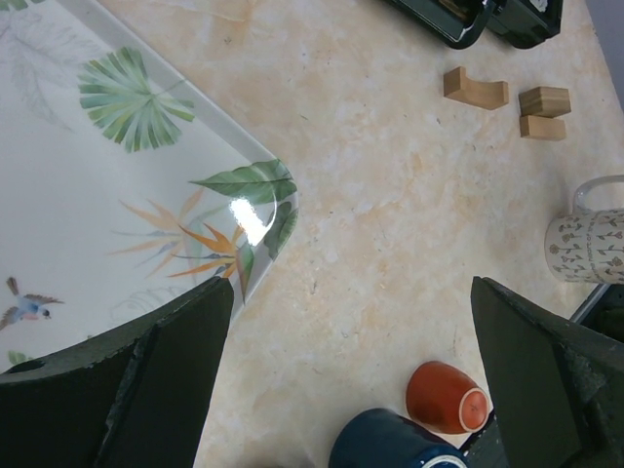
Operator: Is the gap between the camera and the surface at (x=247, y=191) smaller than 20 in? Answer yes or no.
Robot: yes
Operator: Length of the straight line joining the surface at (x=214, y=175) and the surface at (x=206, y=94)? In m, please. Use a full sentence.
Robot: The actual distance between the surface at (x=214, y=175) and the surface at (x=206, y=94) is close to 0.064 m.
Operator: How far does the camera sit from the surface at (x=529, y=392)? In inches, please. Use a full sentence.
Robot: The range from the camera to the surface at (x=529, y=392) is 3.8 in.
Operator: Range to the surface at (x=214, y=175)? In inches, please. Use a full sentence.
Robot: The estimated depth of the surface at (x=214, y=175) from the camera is 12.7 in.
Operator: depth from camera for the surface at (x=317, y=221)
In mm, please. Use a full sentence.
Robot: The distance from the camera to the surface at (x=317, y=221) is 364 mm.
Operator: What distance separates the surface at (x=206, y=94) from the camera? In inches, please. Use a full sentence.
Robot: From the lens, the surface at (x=206, y=94) is about 13.0 in away.
